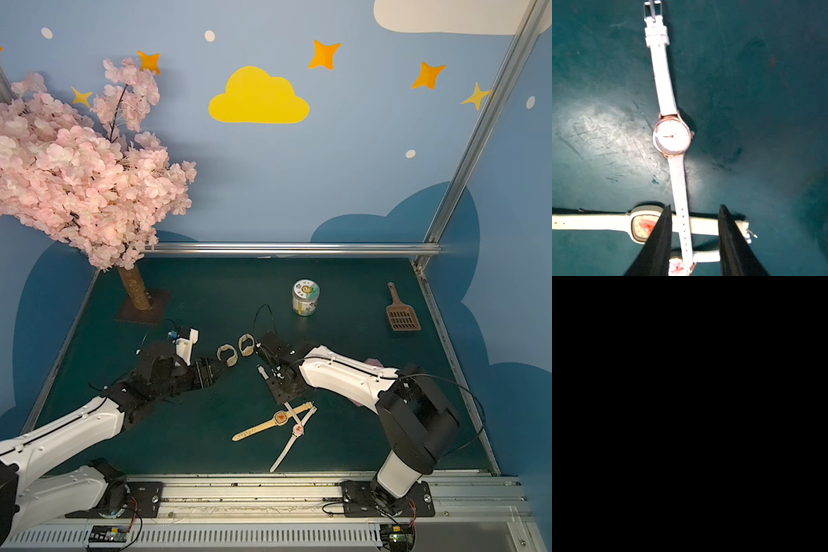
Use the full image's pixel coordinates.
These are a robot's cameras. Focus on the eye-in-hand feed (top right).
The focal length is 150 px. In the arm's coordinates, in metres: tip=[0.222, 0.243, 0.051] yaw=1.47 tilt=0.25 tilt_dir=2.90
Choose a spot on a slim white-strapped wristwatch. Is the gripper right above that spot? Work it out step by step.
Slim white-strapped wristwatch: pixel (672, 136)
Going straight down, the gripper lands at: (690, 178)
Offset right in the picture ≈ -0.015 m
Offset up in the picture ≈ 0.040 m
Picture right, in the arm's axes = (cos(yaw), sin(yaw)) = (cos(1.47), sin(1.47)) = (0.101, 0.995)
Picture up, in the arm's axes = (-sin(yaw), cos(yaw)) = (-0.995, 0.101)
Move = offset right * picture right + offset up * picture up = -0.015 * (0.101, 0.995) + 0.040 * (-0.995, 0.101) = (-0.041, -0.011) m
Target = tip + move = (0.222, 0.243) + (-0.041, -0.011) = (0.181, 0.232) m
Distance to move = sqrt((-0.041)^2 + (-0.011)^2) = 0.042 m
Lined up (within 0.02 m)? 0.042 >= 0.02, so no
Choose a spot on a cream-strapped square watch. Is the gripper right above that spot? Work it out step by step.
Cream-strapped square watch: pixel (567, 221)
Going straight down, the gripper lands at: (690, 178)
Offset right in the picture ≈ -0.114 m
Offset up in the picture ≈ -0.038 m
Picture right, in the arm's axes = (cos(yaw), sin(yaw)) = (cos(1.47), sin(1.47)) = (0.101, 0.995)
Picture up, in the arm's axes = (-sin(yaw), cos(yaw)) = (-0.995, 0.101)
Move = offset right * picture right + offset up * picture up = -0.114 * (0.101, 0.995) + (-0.038) * (-0.995, 0.101) = (0.026, -0.117) m
Target = tip + move = (0.222, 0.243) + (0.026, -0.117) = (0.248, 0.126) m
Distance to move = sqrt(0.026^2 + (-0.117)^2) = 0.120 m
Lined up (within 0.02 m)? 0.120 >= 0.02, so no
